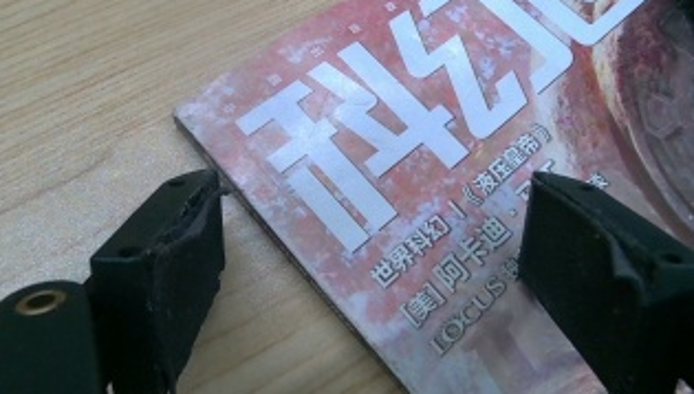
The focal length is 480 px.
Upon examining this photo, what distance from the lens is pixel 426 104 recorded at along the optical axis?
4.68 inches

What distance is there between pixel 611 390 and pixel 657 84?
92 mm

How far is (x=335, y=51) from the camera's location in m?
0.121

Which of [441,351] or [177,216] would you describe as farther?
[441,351]

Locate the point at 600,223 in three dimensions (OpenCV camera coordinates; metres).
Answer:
(0.038, 0.004, 0.074)

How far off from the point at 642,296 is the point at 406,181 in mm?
55

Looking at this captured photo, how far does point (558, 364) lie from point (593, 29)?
0.090m

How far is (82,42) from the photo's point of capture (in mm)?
119

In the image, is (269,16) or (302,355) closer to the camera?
(302,355)

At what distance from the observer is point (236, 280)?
10.3 cm

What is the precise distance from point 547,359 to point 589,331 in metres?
0.028

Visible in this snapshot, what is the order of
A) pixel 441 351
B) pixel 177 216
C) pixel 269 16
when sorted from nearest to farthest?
1. pixel 177 216
2. pixel 441 351
3. pixel 269 16

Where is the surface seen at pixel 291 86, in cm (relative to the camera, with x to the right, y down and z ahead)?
(-1.4, -2.7, 11.7)

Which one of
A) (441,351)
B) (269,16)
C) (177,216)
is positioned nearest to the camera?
(177,216)

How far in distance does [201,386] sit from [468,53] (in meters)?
0.101

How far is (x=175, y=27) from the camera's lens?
12.4 cm

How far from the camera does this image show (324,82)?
0.118 metres

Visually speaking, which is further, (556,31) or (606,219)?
(556,31)

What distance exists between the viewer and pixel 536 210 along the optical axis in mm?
88

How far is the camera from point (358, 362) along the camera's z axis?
101 mm

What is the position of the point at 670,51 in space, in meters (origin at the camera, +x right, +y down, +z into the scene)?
(0.089, -0.040, 0.133)

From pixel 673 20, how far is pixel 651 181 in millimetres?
53

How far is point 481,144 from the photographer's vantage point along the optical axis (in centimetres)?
11.7
